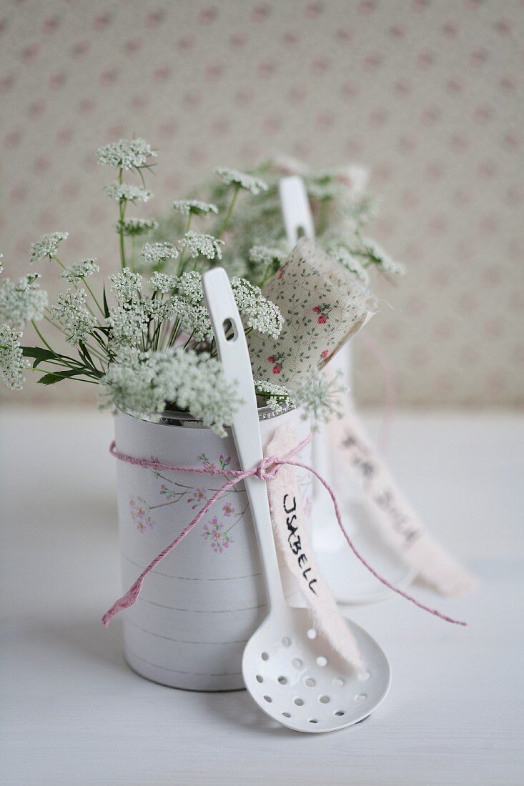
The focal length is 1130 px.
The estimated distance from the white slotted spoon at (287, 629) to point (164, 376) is 5 inches.
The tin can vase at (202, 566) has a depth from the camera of 18 inches.
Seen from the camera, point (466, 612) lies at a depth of 21 inches.
